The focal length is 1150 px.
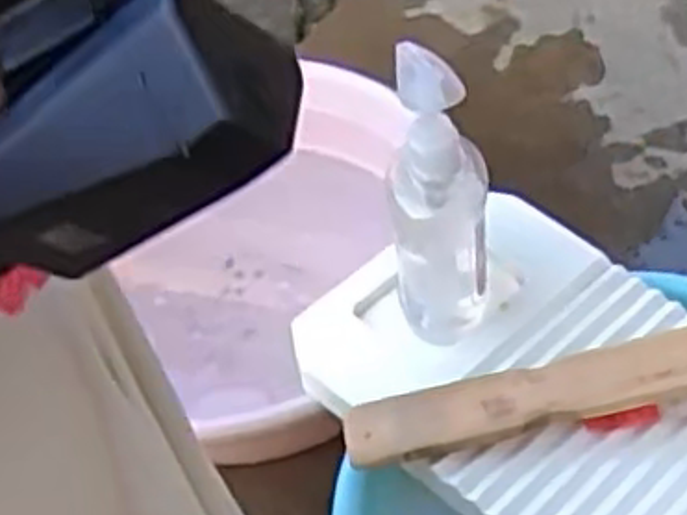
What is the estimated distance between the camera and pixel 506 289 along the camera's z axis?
2.255 ft

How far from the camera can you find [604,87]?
102.5cm

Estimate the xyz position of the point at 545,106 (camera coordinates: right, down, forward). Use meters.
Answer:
(0.179, -0.134, 1.023)

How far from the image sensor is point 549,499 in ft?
1.941

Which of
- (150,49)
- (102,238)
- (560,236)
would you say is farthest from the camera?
(560,236)

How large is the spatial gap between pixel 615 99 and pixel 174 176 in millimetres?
858

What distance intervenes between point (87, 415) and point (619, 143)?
70.0cm

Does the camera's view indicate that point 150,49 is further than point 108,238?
No

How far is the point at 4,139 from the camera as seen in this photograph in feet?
0.759

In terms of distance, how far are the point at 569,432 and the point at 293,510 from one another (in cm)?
25.4

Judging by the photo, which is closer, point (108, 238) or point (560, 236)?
point (108, 238)

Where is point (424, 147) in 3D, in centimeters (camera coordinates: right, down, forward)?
(4.3, -5.6, 60.1)

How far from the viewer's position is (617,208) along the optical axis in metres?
0.926

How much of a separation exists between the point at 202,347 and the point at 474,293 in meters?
0.238

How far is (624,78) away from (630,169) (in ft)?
0.390

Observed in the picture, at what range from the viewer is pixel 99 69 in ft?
0.715

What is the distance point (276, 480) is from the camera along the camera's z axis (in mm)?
790

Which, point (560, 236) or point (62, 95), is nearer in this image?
point (62, 95)

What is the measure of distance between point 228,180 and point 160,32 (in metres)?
0.028

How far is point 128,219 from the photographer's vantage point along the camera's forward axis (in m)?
0.231

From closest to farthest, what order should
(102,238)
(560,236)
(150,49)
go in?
(150,49)
(102,238)
(560,236)

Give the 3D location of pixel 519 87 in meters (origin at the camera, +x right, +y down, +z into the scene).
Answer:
(0.159, -0.152, 1.042)

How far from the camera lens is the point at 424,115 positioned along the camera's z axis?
0.589 m
